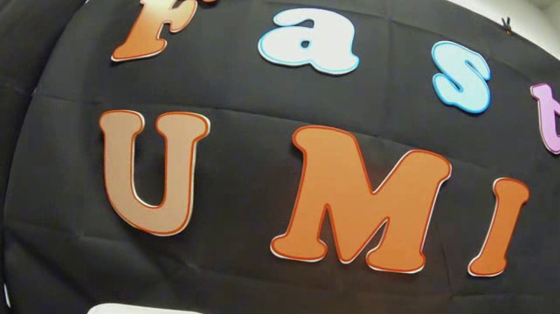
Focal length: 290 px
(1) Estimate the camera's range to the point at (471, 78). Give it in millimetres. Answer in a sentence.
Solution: In camera coordinates, the point at (471, 78) has a depth of 610 mm.
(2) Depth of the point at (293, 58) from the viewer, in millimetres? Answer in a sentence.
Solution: Judging by eye, the point at (293, 58) is 646 mm from the camera.
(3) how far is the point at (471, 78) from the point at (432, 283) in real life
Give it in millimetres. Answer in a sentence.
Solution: The real-world distance between the point at (432, 283) and the point at (471, 78) is approximately 632 mm.
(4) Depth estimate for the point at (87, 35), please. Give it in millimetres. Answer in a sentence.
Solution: In this image, the depth of the point at (87, 35) is roughly 656 mm.
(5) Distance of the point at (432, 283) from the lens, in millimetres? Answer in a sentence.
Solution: The point at (432, 283) sits 571 mm from the camera.
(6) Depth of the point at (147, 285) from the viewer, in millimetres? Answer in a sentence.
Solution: Judging by eye, the point at (147, 285) is 609 mm from the camera.
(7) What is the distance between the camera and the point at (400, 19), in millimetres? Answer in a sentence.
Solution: Seen from the camera, the point at (400, 19) lies at a depth of 649 mm.
